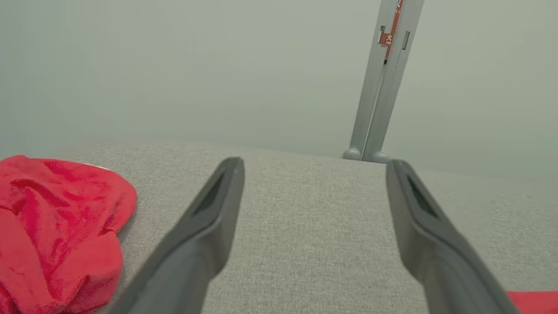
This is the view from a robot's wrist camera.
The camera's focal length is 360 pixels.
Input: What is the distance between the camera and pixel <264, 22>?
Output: About 67.2cm
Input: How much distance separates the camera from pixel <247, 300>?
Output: About 25.3cm
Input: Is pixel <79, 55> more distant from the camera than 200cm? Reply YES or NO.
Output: NO
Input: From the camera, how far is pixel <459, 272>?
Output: About 6.9cm
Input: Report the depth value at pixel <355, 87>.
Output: About 71.9cm
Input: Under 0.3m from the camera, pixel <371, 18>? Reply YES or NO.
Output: NO
